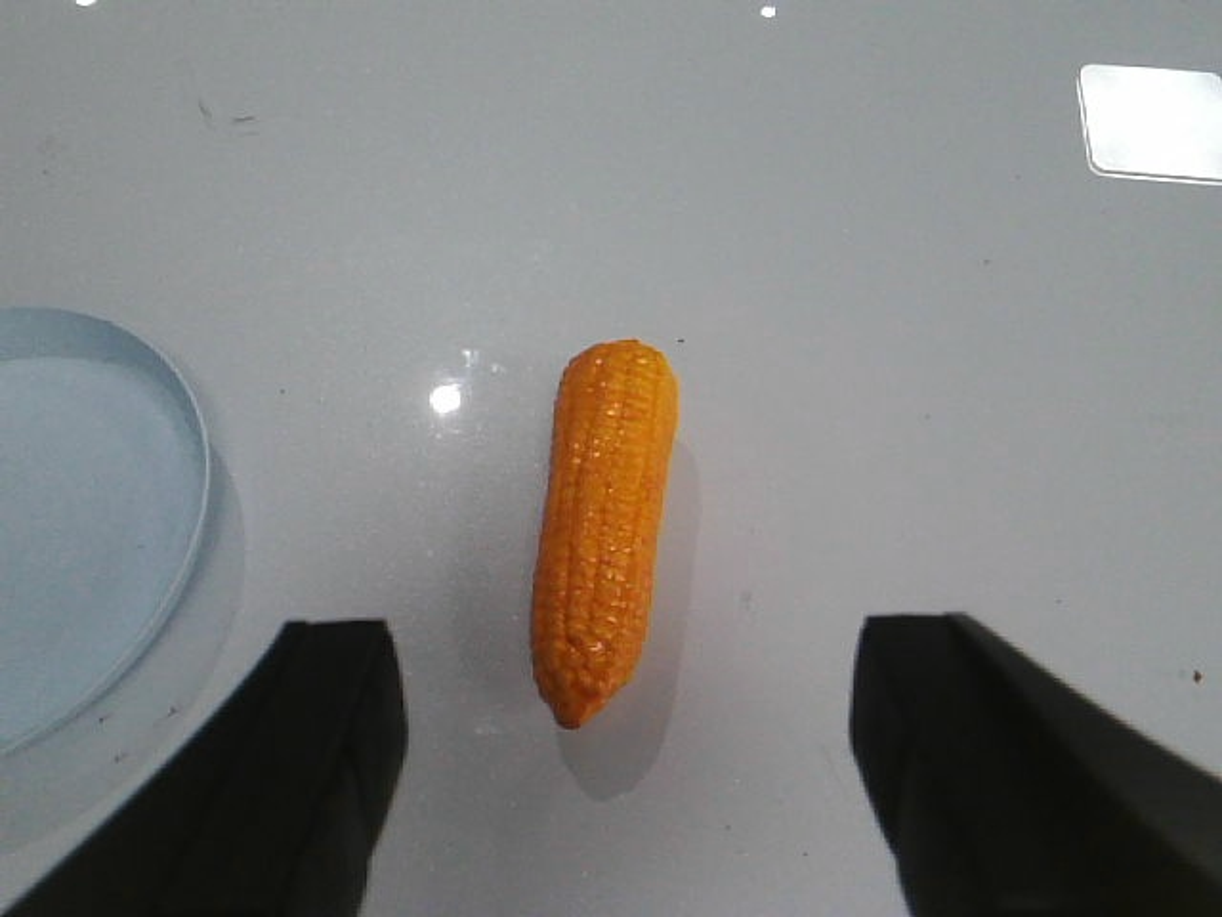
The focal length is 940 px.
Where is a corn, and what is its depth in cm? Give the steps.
Position in the image: (617, 402)
Opposite edges: (579, 724), (624, 341)
Apparent size = sqrt((624 - 579)^2 + (724 - 341)^2) = 386 px
True size ≈ 13.2 cm
Distance from the camera = focal length * true size / apparent size = 940 * 13.2 / 386 = 32.1 cm
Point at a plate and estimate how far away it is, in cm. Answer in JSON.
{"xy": [104, 438], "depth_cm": 37.0}
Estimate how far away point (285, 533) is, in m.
0.349
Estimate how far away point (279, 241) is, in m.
0.417
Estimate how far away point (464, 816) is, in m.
0.302
